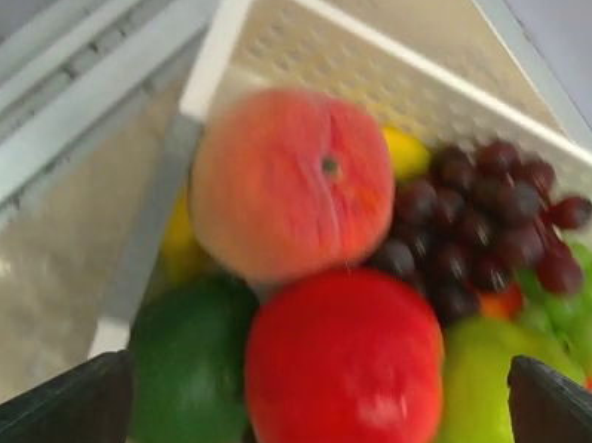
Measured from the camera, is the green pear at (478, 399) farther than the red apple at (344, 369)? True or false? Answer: true
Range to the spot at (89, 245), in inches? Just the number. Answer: 12.0
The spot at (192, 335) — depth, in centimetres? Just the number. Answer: 24.9
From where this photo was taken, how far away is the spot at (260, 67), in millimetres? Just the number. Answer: 323
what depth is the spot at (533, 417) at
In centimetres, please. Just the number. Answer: 12.3
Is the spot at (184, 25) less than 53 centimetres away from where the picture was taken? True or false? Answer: true
